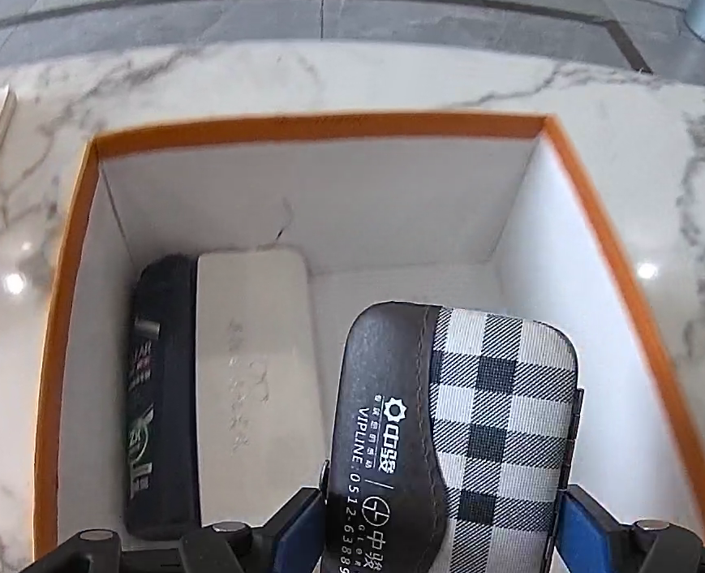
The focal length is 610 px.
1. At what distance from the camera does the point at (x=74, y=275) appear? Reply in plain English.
The camera is separated from the point at (x=74, y=275) by 21.5 centimetres.
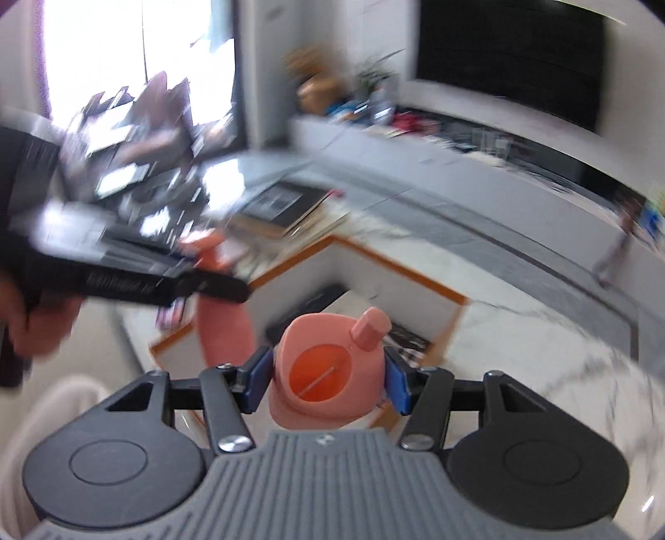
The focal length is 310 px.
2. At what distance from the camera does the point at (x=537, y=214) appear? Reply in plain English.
The camera is separated from the point at (x=537, y=214) by 135.0 centimetres.
